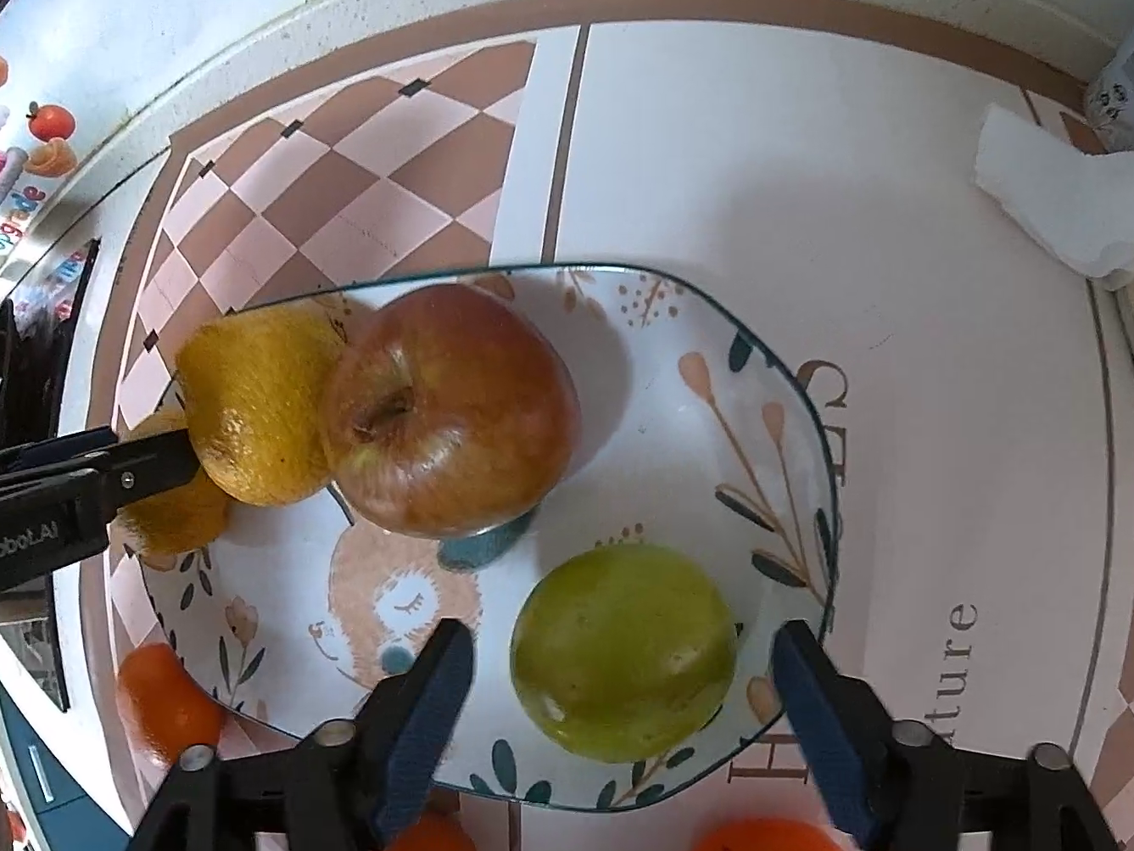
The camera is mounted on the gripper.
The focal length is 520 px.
To grasp the green apple at x=626, y=641, the gripper must open about 51 mm.
Comparing how far the patterned oval plate and the yellow fruit at x=254, y=372 are from the camera, the nearer is the yellow fruit.
